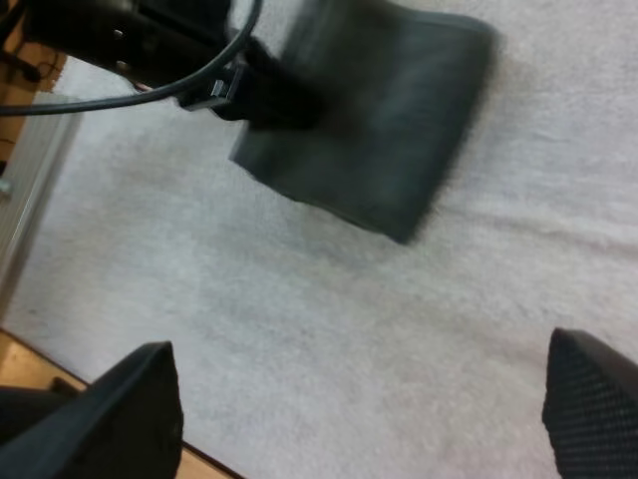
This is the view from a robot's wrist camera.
How far away does the folded towel at pixel [369, 120] sit from the point where this was shot (millimeters)? Answer in a sentence.
Answer:
Measured from the camera, the folded towel at pixel [369, 120] is 423 millimetres away.
In this image, is the point at [493, 237] over 600 millimetres away from the camera? Return a boolean.
Answer:
False
Say whether the point at [243, 177] is located less than 900 millimetres from the camera that shot this. Return a boolean.
Answer:
True
How far off is the point at [205, 339] from whoever took this picture (millimeters)? Answer in a sentence.
Answer:
Measured from the camera, the point at [205, 339] is 476 millimetres away.
